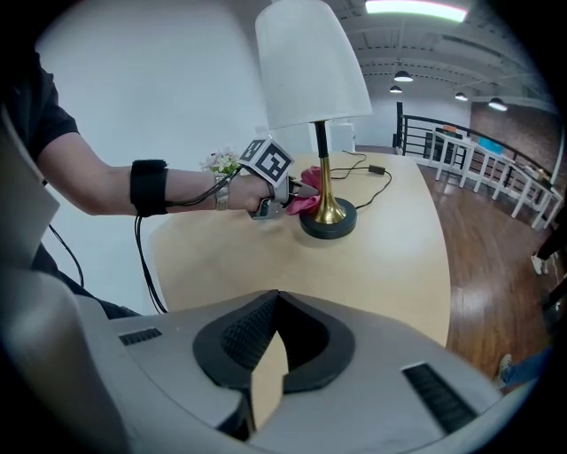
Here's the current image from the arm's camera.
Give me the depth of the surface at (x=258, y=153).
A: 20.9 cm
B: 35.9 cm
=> A
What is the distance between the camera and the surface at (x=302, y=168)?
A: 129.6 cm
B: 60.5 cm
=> B
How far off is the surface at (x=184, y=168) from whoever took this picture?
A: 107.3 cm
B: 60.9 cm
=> B
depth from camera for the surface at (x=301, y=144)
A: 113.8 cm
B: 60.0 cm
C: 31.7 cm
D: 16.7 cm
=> A
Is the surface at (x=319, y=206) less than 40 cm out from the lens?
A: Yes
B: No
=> A
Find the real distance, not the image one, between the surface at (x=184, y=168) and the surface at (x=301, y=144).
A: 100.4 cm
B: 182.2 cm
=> A
